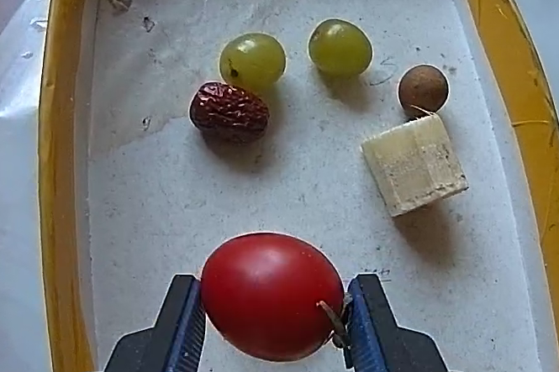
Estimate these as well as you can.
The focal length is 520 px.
width of the red cherry tomato at pixel (264, 285) = 1.2 inches
viewer distance to the red cherry tomato at pixel (264, 285) = 4.3 inches
